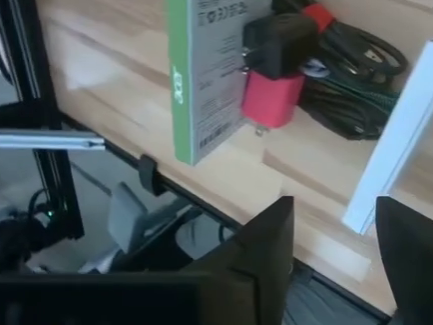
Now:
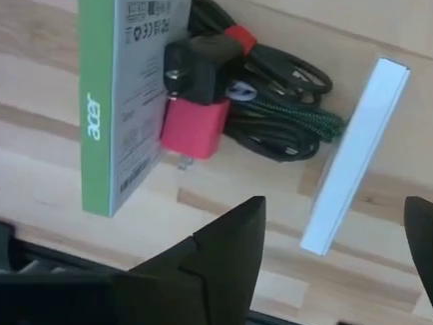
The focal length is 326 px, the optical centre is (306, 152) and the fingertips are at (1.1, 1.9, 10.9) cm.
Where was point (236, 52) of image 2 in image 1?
[307, 31]
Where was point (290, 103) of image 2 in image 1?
[358, 83]
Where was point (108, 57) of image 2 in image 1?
[185, 37]
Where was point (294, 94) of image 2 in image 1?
[367, 73]
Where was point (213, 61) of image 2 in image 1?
[280, 40]
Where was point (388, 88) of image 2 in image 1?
out of view
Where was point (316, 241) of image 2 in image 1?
[356, 222]
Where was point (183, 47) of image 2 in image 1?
[257, 27]
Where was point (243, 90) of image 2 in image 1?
[318, 67]
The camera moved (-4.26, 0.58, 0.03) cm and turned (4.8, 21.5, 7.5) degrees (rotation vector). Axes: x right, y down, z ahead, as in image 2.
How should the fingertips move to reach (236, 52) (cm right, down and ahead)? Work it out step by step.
Same point in image 1: (307, 31)
Lens distortion: small
With the camera's turn undone = (307, 31) rotated by (-4.8, -21.5, -7.5) degrees = (165, 62)
Parallax in x = 165 − 236 = -71 px
Pixels from centre = 165 − 306 = -141 px
Depth = (focal length × move right − pixels from centre × move ahead) / parallax = (326 × (-4.26) − (-141) × 0.03) / (-71) = (-1388.76 − (-4.23)) / (-71) = -1384.53 / (-71) = 19.5 cm
Right of the camera = (x − centre x) × depth / focal length = (236 − 306) × 19.5 / 326 = -4.2 cm
Down from the camera = (y − centre y) × depth / focal length = (52 − 152) × 19.5 / 326 = -6.0 cm
Offset = (right, down, depth) − fingertips = (-4.2, -6.0, 19.5) − (1.1, 1.9, 10.9) = (-5.3, -7.9, 8.6) cm
Between the fingers? no
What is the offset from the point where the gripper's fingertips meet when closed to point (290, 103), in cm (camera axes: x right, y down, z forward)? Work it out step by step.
Same point in image 1: (358, 83)
Lens distortion: small
With the camera's turn undone = (358, 83) rotated by (-4.8, -21.5, -7.5) degrees = (227, 112)
Parallax in x = 227 − 290 = -63 px
Pixels from centre = 227 − 306 = -79 px
Depth = (focal length × move right − pixels from centre × move ahead) / parallax = (326 × (-4.26) − (-79) × 0.03) / (-63) = (-1388.76 − (-2.37)) / (-63) = -1386.39 / (-63) = 22.0 cm
Right of the camera = (x − centre x) × depth / focal length = (290 − 306) × 22.0 / 326 = -1.1 cm
Down from the camera = (y − centre y) × depth / focal length = (103 − 152) × 22.0 / 326 = -3.3 cm
Offset = (right, down, depth) − fingertips = (-1.1, -3.3, 22.0) − (1.1, 1.9, 10.9) = (-2.2, -5.2, 11.1) cm
Between the fingers? no
